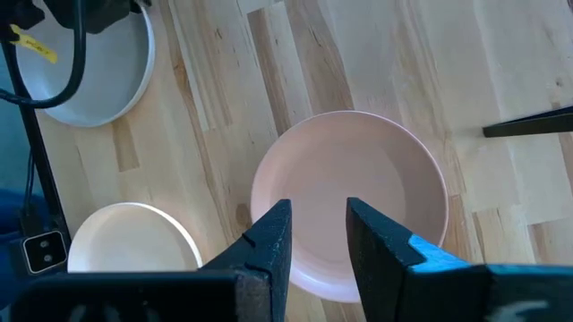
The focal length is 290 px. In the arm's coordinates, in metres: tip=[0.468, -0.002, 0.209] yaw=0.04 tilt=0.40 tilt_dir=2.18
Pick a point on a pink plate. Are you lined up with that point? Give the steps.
Pink plate: pixel (346, 156)
Spot straight below the gripper: (345, 173)
Error right in the image ≈ 0.002 m
Error up in the image ≈ 0.019 m
Image right, in the arm's axes = (cos(yaw), sin(yaw)) = (cos(0.04), sin(0.04)) = (0.999, 0.040)
Image up, in the arm's axes = (-sin(yaw), cos(yaw)) = (-0.040, 0.999)
Move = error right × image right + error up × image up = 0.002 × (0.999, 0.040) + 0.019 × (-0.040, 0.999) = (0.001, 0.019) m
Goal = tip + move = (0.468, -0.002) + (0.001, 0.019) = (0.469, 0.017) m
Distance to move = √(0.001² + 0.019²) = 0.019 m
Lined up (within 0.02 m)? 0.019 < 0.02, so yes
